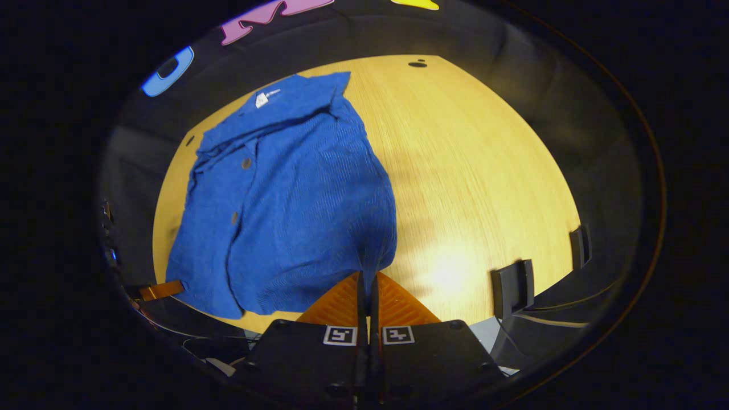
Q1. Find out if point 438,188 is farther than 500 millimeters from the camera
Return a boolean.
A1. false

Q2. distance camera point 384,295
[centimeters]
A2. 11.1 centimeters

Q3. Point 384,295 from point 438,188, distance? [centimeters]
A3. 15.8 centimeters

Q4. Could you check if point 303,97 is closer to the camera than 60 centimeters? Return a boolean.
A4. true

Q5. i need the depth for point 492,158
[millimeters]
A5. 218 millimeters

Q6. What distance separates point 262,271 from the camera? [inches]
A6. 7.5 inches

